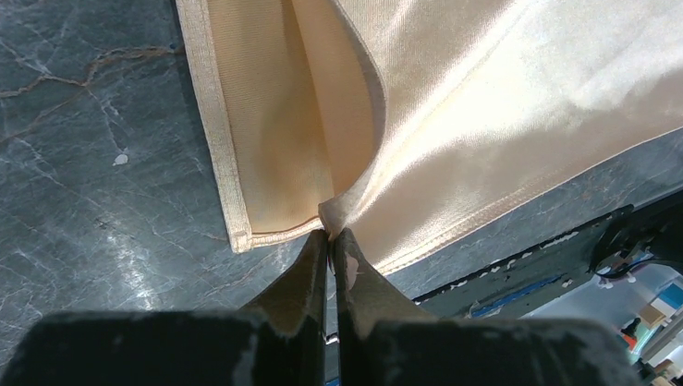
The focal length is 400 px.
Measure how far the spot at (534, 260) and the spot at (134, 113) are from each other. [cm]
32.9 centimetres
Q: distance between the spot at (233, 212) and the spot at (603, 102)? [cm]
22.0 centimetres
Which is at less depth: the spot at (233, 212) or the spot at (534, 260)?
the spot at (233, 212)
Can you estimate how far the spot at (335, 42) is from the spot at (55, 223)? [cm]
10.7 centimetres
